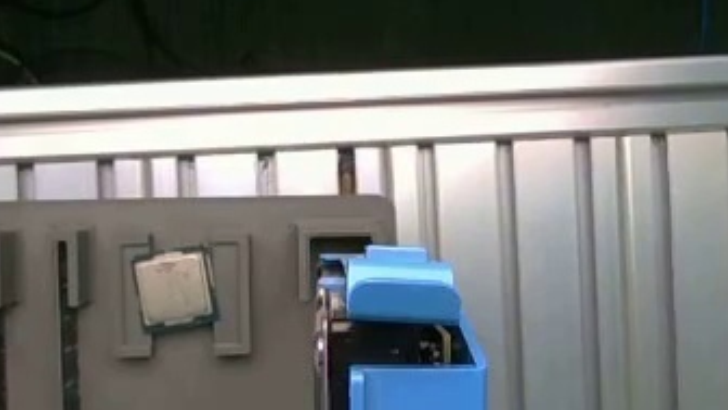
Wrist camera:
Input: the small silver chip at [172, 280] broader than 0.08 m
Answer yes or no.
Output: No
Input: Give the depth of the small silver chip at [172, 280] relative to the camera.
Output: That's 0.406 m.
